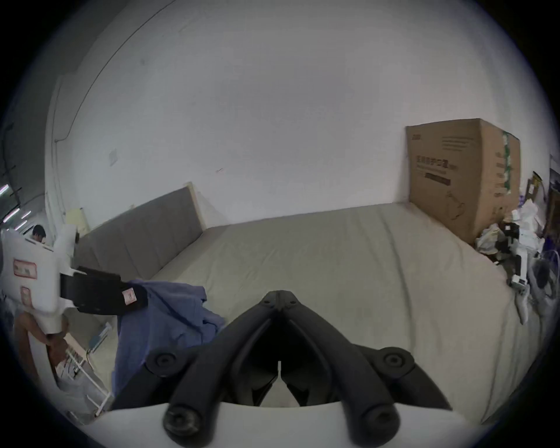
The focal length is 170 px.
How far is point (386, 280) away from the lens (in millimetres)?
398

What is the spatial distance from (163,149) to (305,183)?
3.755 ft

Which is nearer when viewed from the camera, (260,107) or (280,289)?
(280,289)

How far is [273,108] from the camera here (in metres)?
0.82

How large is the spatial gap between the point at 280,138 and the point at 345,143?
382 millimetres

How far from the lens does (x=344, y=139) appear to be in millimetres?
835

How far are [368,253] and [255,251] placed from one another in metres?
0.47

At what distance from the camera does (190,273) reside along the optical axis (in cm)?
64.4

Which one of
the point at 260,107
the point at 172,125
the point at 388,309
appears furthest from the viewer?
the point at 172,125

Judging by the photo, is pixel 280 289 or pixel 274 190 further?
pixel 274 190

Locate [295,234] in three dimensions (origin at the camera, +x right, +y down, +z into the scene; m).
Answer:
(0.075, 0.051, 0.793)

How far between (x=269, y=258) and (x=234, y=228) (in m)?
0.50

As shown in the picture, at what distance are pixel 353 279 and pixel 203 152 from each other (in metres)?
1.14

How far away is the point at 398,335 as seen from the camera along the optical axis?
24.0 centimetres

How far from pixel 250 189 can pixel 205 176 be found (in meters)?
0.35

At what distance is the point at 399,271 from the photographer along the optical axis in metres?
0.41

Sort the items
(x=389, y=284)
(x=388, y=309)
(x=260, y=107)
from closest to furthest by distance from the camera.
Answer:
(x=388, y=309) → (x=389, y=284) → (x=260, y=107)

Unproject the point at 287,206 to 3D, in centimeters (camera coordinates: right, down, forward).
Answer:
(4.9, -11.6, 106.0)

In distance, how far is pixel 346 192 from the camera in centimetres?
95.9

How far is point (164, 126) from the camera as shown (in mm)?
944

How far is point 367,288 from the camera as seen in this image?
1.293ft

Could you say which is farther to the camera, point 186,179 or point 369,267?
point 186,179

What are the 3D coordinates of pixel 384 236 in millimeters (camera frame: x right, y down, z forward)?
(436, 49, 603)
